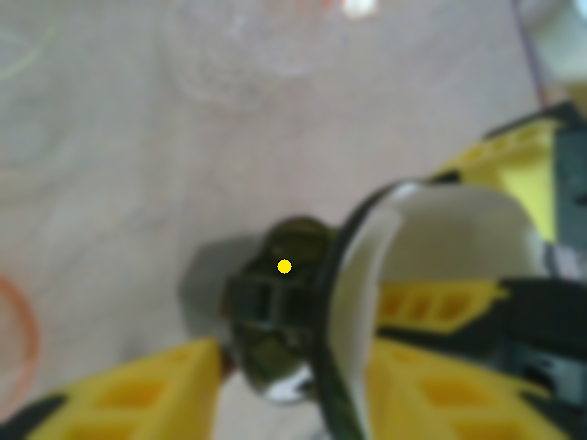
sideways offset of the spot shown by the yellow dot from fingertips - left: 0.002 m
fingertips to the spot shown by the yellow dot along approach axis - 0.075 m
